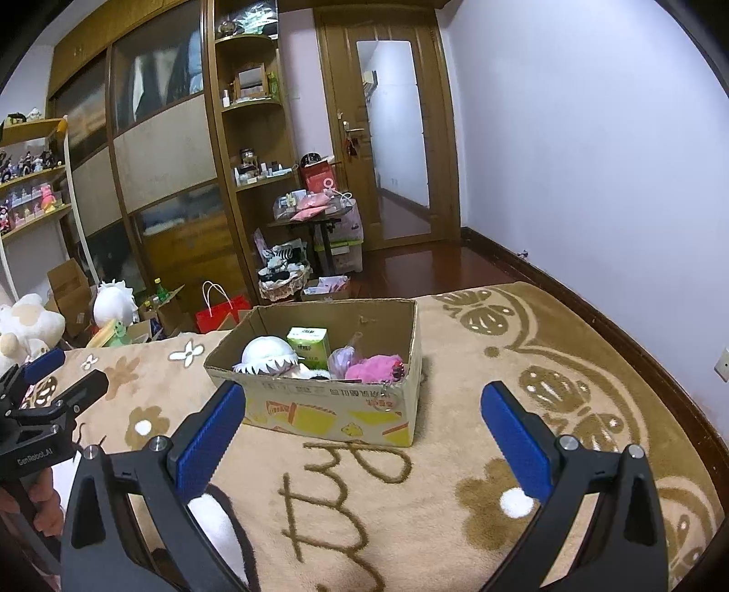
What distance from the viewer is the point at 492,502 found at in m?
0.205

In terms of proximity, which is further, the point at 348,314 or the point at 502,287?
the point at 502,287

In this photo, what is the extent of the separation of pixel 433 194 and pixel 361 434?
2.032m

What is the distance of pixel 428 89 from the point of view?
1.573m

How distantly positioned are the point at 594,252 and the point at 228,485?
1.410 m

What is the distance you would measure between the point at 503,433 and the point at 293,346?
32.0 centimetres

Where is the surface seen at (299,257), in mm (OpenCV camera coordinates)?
(-362, -252, 1552)

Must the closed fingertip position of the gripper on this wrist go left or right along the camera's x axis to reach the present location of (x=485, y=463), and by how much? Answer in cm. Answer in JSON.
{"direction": "right", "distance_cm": 13.0}

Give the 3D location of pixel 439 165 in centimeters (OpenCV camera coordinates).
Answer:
(57.2, -102.4, 188.1)

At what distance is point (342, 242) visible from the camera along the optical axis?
64.25 inches

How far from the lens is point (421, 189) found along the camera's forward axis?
201.2cm

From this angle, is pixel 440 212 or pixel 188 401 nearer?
pixel 188 401

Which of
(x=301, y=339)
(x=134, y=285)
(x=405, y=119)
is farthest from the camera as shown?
(x=405, y=119)

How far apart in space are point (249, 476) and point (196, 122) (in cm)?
149.9

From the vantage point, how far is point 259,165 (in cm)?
138.1

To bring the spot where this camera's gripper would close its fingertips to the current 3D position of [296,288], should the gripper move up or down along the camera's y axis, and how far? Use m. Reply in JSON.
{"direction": "up", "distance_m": 0.107}

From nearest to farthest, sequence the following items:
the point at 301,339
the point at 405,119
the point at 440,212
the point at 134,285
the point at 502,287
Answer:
the point at 301,339 < the point at 502,287 < the point at 134,285 < the point at 405,119 < the point at 440,212

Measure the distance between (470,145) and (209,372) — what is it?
6.914ft

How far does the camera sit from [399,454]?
279 mm

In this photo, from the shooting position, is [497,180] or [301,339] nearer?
[301,339]

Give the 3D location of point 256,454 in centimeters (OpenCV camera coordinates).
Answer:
(-13.5, 19.2, 29.9)

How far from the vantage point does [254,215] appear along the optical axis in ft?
4.761

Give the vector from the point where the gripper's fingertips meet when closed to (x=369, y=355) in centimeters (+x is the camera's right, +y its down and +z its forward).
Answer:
(0.8, 4.1, 27.8)

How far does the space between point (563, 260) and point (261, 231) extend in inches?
65.38

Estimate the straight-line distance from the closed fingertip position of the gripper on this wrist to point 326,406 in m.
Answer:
0.161

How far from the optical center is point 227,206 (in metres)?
1.239

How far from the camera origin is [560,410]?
273 mm
